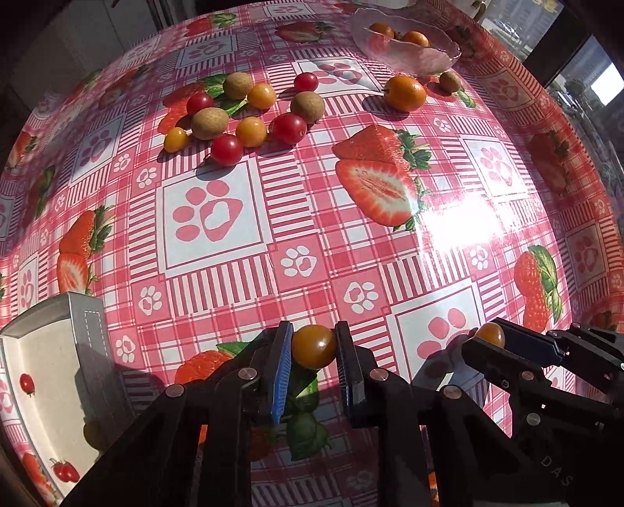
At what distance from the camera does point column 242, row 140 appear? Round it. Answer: Approx. 0.14 m
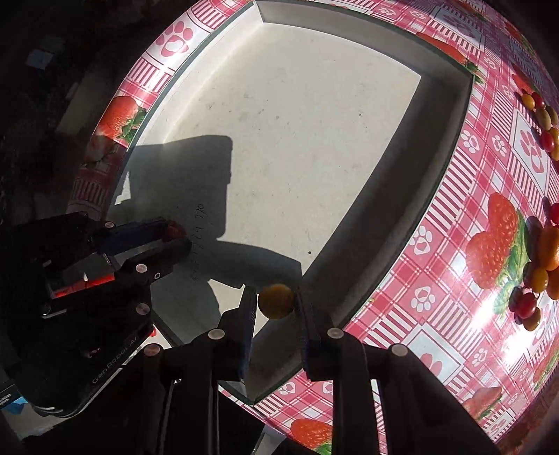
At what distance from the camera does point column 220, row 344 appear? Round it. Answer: Approx. 0.07 m
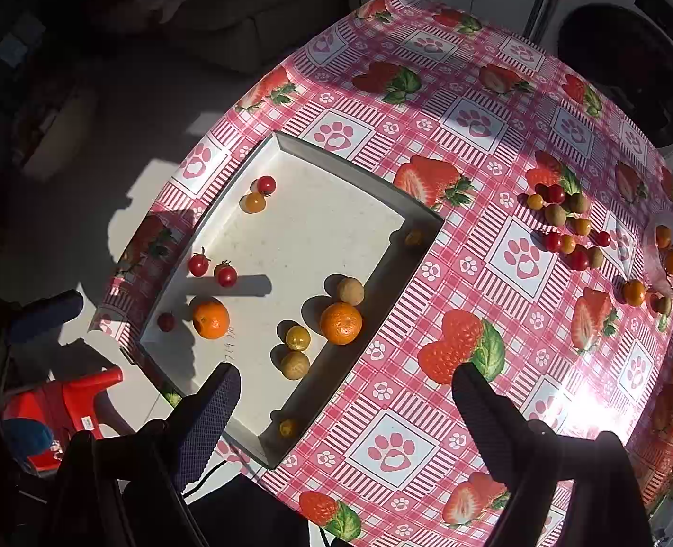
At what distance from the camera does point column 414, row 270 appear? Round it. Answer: Approx. 0.26 m
